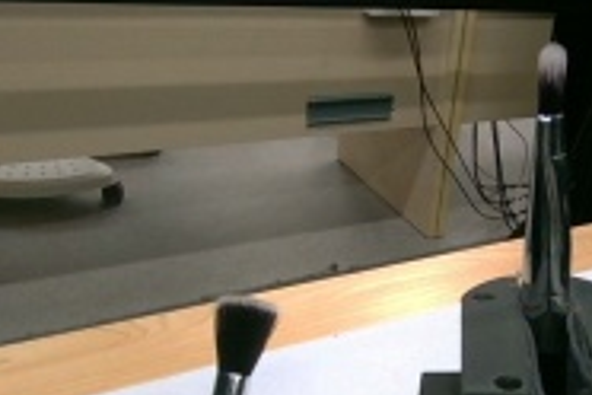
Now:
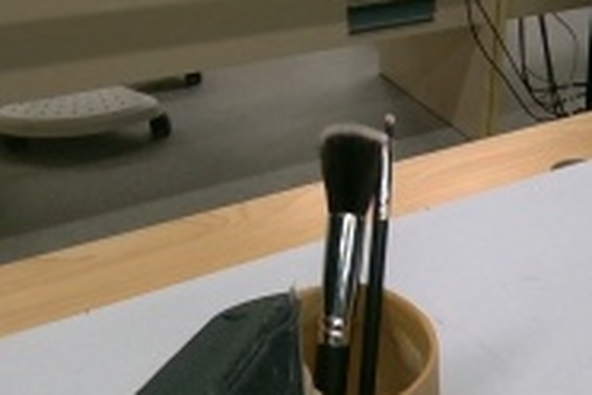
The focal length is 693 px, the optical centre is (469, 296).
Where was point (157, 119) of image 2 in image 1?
[110, 187]
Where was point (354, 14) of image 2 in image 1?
[314, 108]
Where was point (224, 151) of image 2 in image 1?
[174, 224]
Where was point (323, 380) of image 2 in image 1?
out of view
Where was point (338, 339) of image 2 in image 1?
out of view
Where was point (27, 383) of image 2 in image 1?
out of view
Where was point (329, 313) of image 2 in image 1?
out of view
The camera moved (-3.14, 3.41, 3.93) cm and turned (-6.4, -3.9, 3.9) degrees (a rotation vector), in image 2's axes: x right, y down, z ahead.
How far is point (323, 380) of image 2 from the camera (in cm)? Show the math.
In image 1: out of view, so can't triangulate
Depth by eye: about 23.8 cm
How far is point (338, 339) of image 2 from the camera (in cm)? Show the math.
In image 1: out of view, so can't triangulate
Depth by eye: about 24.2 cm
